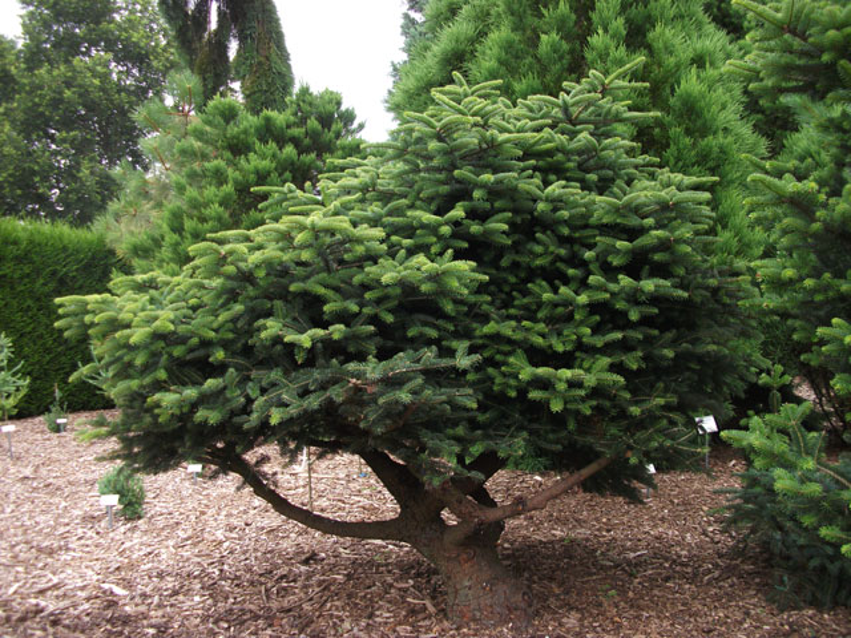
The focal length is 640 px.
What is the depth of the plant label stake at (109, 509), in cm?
425.0
